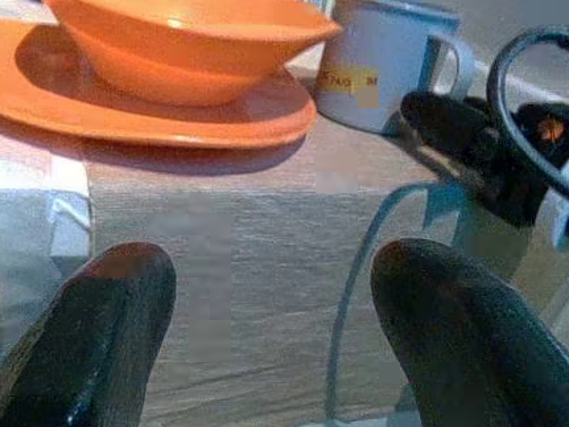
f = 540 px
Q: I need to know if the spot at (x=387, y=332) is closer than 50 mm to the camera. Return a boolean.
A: False
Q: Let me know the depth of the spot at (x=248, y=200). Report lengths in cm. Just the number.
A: 24.7
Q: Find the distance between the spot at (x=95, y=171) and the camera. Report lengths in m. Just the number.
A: 0.222
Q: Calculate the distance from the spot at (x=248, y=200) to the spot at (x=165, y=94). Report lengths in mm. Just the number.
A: 85
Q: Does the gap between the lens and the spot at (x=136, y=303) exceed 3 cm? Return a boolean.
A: True
